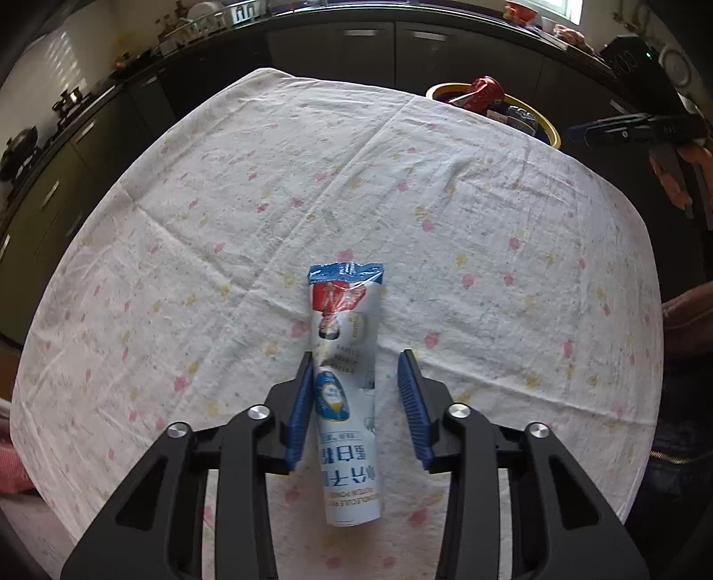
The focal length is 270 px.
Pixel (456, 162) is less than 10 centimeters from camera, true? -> No
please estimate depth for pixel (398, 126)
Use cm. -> 22 centimeters
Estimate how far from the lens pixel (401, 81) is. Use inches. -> 24 inches
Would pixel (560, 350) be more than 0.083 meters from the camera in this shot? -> Yes
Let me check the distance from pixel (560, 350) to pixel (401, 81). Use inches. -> 32 inches
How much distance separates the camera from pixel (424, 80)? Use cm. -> 59 centimeters
